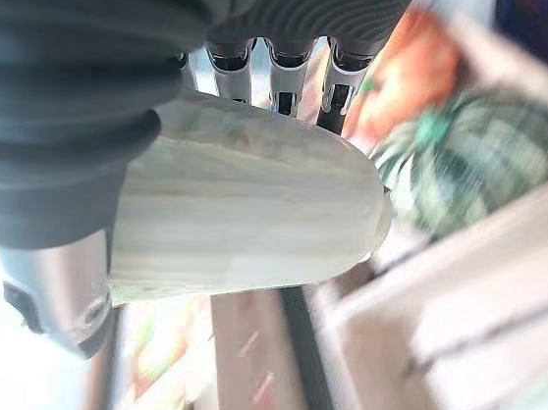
Q1. is the point at [396, 356] behind the point at [141, 174] depth-wise
(Y/N)
A1. Y

Q2. What's the distance to the point at [436, 151] from the camera position, in centimetres?
A2. About 45.5 cm from the camera.

Q3. Would you say the point at [241, 73] lies more than 6.1 cm from where the camera is? (Y/N)
A3. Y

Q4. Range to the point at [468, 347], in centimetres?
A4. That's 46.1 cm.

Q5. Estimate how far from the lens the point at [335, 316] is. I need it in centimetres.
A5. 45.1 cm from the camera.

